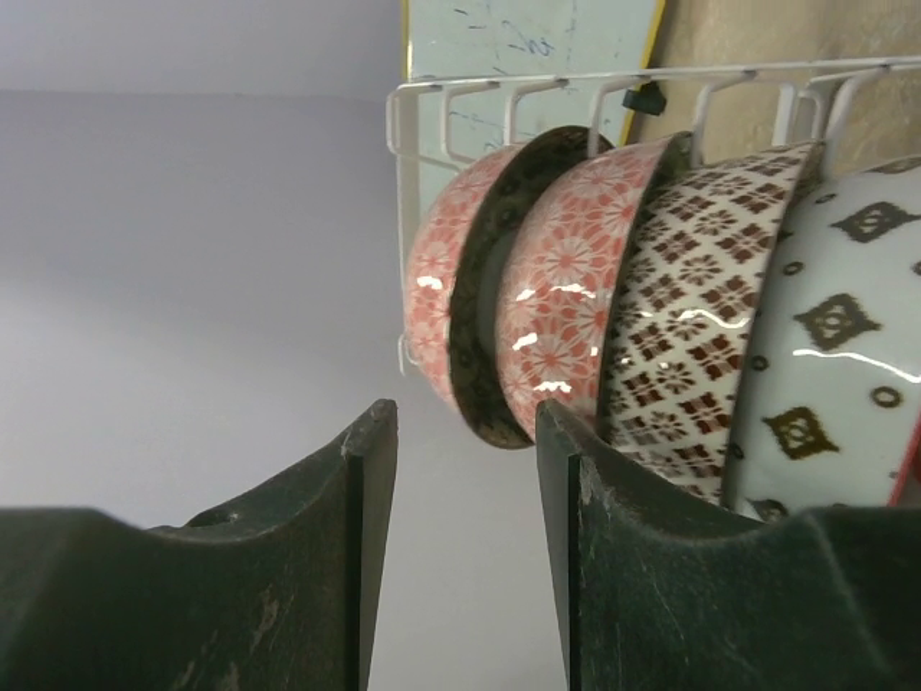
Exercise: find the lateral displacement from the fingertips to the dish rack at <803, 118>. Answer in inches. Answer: 6.6 in to the right
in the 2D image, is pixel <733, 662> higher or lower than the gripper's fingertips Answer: lower
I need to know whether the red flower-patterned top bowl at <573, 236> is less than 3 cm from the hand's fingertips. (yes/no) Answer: no
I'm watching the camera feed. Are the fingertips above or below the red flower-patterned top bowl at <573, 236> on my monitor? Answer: below
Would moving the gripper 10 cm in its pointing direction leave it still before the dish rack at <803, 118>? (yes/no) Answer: yes
